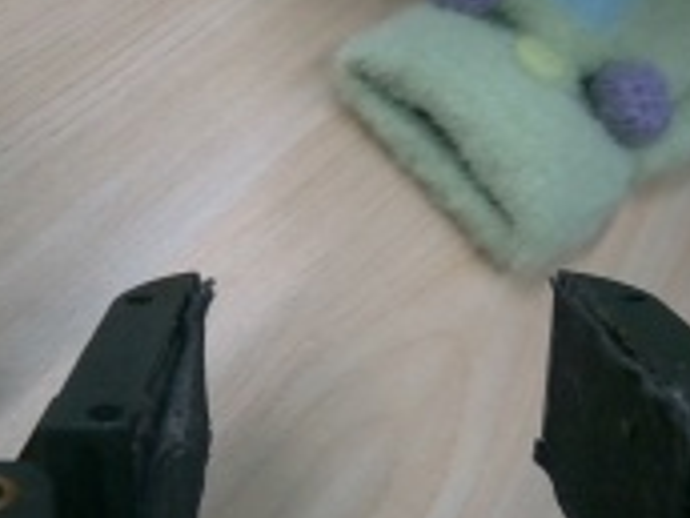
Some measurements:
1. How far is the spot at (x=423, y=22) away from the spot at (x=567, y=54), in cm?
2.9 cm
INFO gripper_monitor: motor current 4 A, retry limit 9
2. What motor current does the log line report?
The log line reports a motor current of 4 A.
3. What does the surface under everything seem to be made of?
It seems to be made of pale wood or a wood-look laminate.
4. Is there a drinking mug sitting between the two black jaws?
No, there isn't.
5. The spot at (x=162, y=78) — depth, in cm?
16.8 cm
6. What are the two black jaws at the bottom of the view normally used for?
They are used for gripping and picking up objects.
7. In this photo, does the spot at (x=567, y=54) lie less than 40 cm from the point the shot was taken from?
yes
